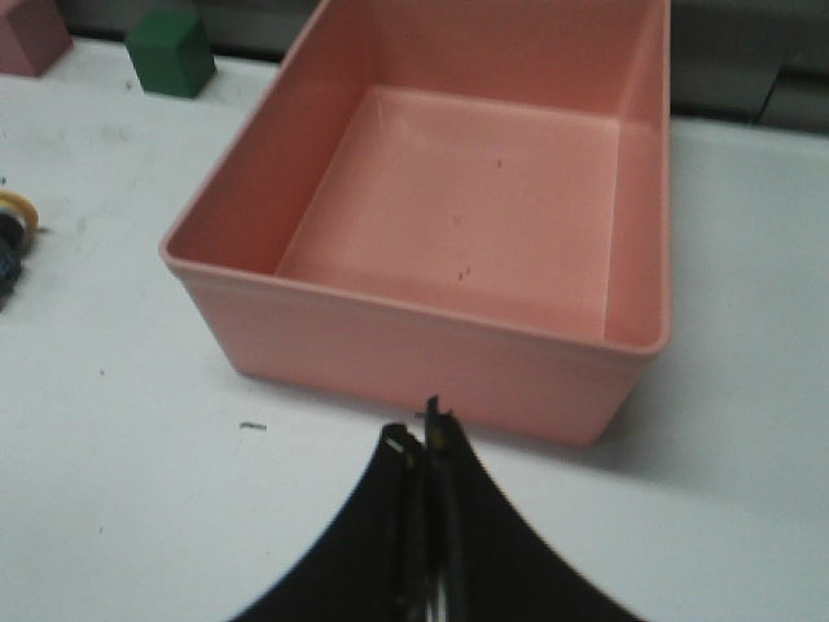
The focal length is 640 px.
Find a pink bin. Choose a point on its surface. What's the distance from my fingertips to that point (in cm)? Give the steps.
Where the fingertips would meet: at (426, 471), depth ≈ 11.7 cm
Pink bin: at (433, 217), depth ≈ 46.6 cm
Ahead = object depth − fingertip depth = 46.6 − 11.7 = 34.9 cm
Right of the fingertips ≈ 1.4 cm
Down from the fingertips ≈ -9.0 cm
Total distance = √(ahead² + right² + down²) = √(34.9² + 1.4² + (-9.0)²) = 36.1 cm
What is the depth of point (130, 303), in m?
0.42
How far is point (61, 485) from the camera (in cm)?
34.1
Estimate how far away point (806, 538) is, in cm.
31.8
